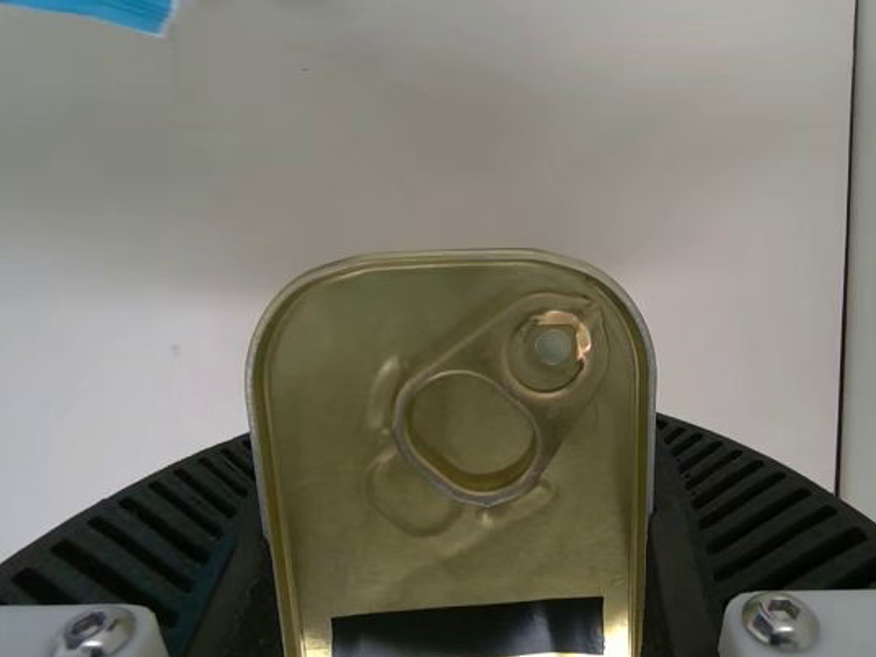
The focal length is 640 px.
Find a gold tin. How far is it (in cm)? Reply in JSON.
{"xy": [452, 403], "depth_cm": 8.4}
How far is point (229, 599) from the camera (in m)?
0.07
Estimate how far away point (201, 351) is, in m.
0.19
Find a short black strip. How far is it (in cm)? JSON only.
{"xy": [424, 636], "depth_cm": 9.0}
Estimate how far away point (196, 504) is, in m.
0.09
